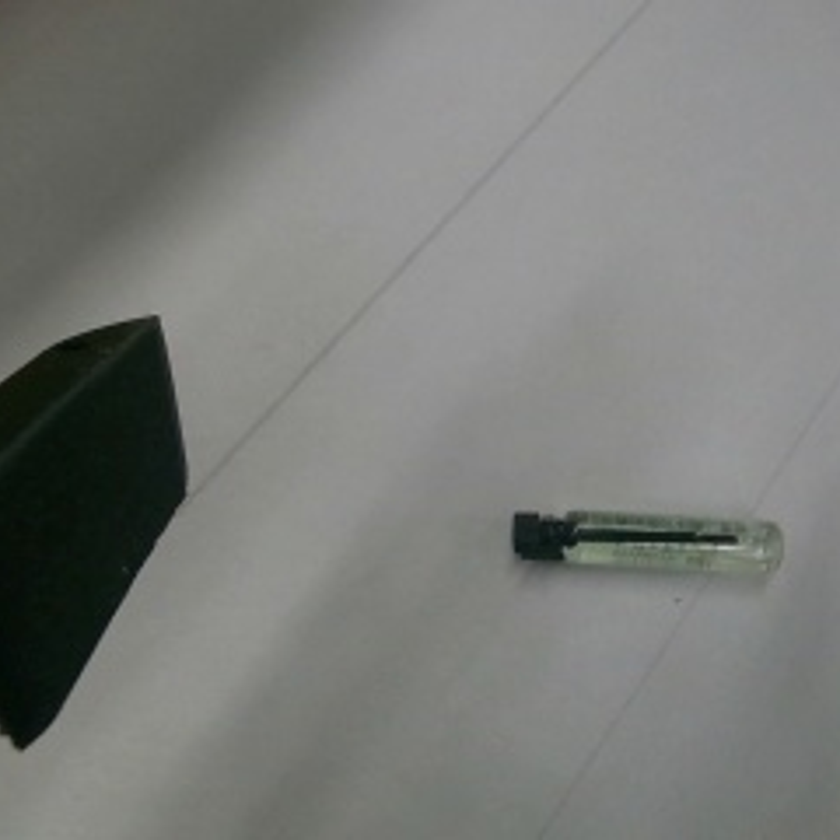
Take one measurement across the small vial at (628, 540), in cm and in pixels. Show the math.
Physical span ≈ 5.3 cm
Edge pixels: (515, 535), (780, 548)
Apparent span = √((780 - 515)² + (548 - 535)²) = 265 px
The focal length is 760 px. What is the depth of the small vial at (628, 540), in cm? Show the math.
Depth = focal length × physical span / apparent span = 760 × 5.3 / 265 = 15.2 cm
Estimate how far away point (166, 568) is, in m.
0.15
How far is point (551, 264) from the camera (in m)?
0.17
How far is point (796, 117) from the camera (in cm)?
19.1
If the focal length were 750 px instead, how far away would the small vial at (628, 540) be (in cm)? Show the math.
Depth = focal length × physical span / apparent span = 750 × 5.3 / 265 = 15.0 cm
